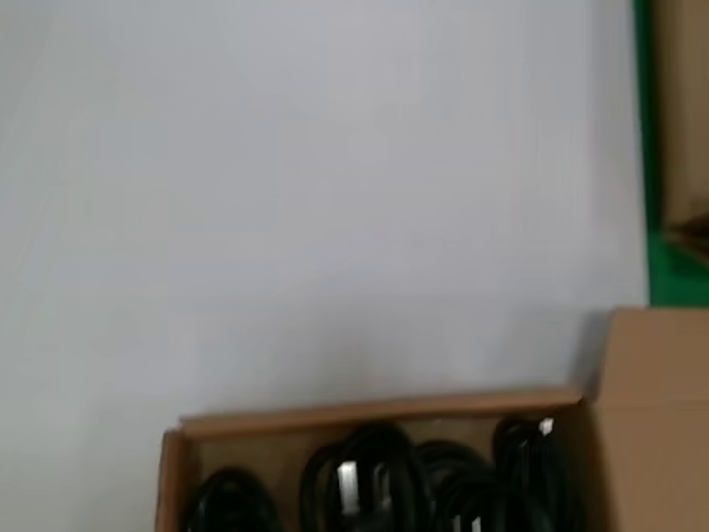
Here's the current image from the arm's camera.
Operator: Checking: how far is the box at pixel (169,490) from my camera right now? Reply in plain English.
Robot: Estimated at 27.7 cm.
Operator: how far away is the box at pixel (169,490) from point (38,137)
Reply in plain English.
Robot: Close to 19.6 cm.
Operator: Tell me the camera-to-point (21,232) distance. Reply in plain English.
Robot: Somewhere near 34.1 cm.
